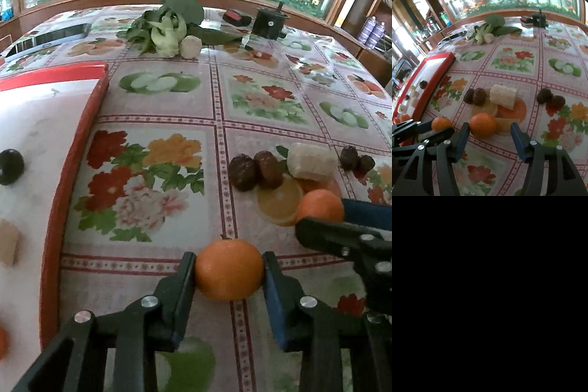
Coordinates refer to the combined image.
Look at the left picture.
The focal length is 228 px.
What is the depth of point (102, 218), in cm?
12.7
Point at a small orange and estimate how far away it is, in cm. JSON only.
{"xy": [230, 269], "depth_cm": 9.8}
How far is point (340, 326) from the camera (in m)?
0.07
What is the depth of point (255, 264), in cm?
10.4
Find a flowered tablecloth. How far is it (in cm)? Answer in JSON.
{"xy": [164, 100], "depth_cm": 19.3}
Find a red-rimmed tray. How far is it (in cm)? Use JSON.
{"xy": [66, 160], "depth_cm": 10.5}
